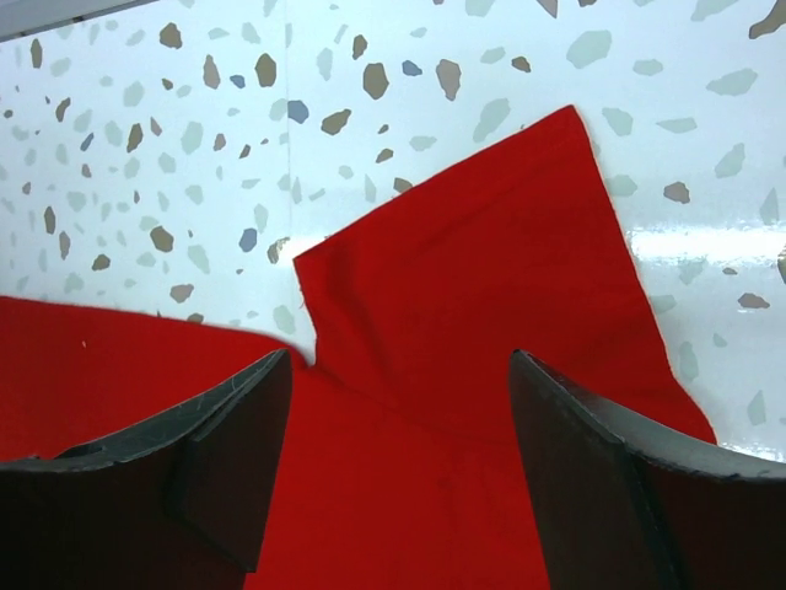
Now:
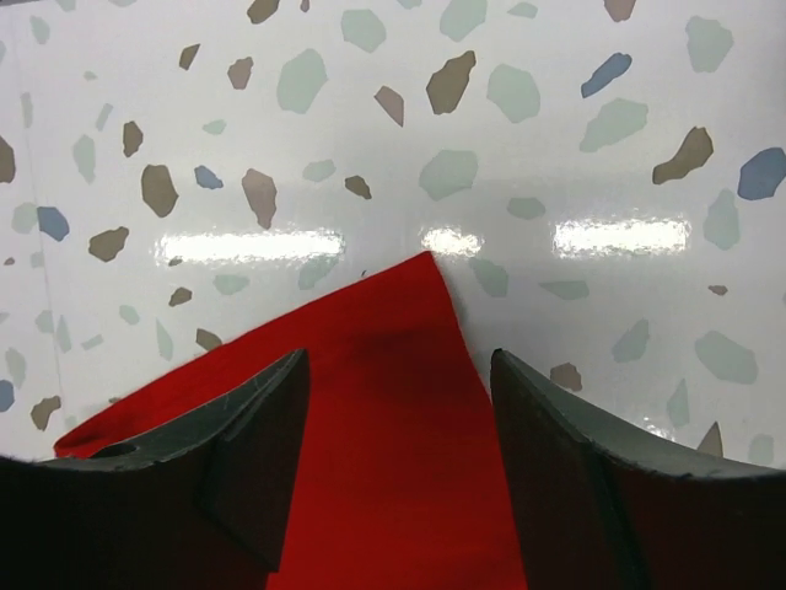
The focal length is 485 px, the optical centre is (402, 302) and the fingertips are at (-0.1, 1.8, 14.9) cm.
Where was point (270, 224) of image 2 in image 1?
[455, 97]
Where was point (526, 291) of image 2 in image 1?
[645, 130]
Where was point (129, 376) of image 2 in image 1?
[341, 217]
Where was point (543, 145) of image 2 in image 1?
[662, 20]
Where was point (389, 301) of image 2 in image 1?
[541, 145]
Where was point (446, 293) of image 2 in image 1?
[585, 134]
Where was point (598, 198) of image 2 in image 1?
[705, 54]
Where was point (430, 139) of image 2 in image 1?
[576, 25]
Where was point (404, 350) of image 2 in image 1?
[550, 181]
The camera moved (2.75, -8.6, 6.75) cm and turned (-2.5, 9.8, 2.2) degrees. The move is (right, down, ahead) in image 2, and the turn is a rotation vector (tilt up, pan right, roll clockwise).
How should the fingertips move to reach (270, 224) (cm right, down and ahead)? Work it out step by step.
In image 1: (455, 97)
Lens distortion: small
Without the rotation = (455, 97) rotated by (2.5, -9.8, -2.2) degrees = (364, 72)
Disparity in y = 72 − 224 = -152 px
Pixels from centre = 72 − 302 = -230 px
Depth = (focal length × move down − pixels from centre × move ahead) ÷ disparity = (485 × (-8.6) − (-230) × 6.75) ÷ (-152) = (-4171 − (-1552.5)) ÷ (-152) = -2618.5 ÷ (-152) = 17.2 cm
Right of the camera = (x − centre x) × depth ÷ focal length = (270 − 402) × 17.2 ÷ 485 = -4.7 cm
Down from the camera = (y − centre y) × depth ÷ focal length = (224 − 302) × 17.2 ÷ 485 = -2.8 cm
Offset = (right, down, depth) − fingertips = (-4.7, -2.8, 17.2) − (-0.1, 1.8, 14.9) = (-4.6, -4.6, 2.3) cm
If I closed now, would that point be between the fingertips? no
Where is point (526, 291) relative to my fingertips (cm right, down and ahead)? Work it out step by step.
In image 1: (645, 130)
Lens distortion: small
Without the rotation = (645, 130) rotated by (2.5, -9.8, -2.2) degrees = (545, 111)
Disparity in y = 111 − 291 = -180 px
Pixels from centre = 111 − 302 = -191 px
Depth = (focal length × move down − pixels from centre × move ahead) ÷ disparity = (485 × (-8.6) − (-191) × 6.75) ÷ (-180) = (-4171 − (-1289.25)) ÷ (-180) = -2881.75 ÷ (-180) = 16.0 cm
Right of the camera = (x − centre x) × depth ÷ focal length = (526 − 402) × 16.0 ÷ 485 = 4.1 cm
Down from the camera = (y − centre y) × depth ÷ focal length = (291 − 302) × 16.0 ÷ 485 = -0.4 cm
Offset = (right, down, depth) − fingertips = (4.1, -0.4, 16.0) − (-0.1, 1.8, 14.9) = (4.2, -2.2, 1.1) cm
If I closed now, would that point be between the fingertips? no
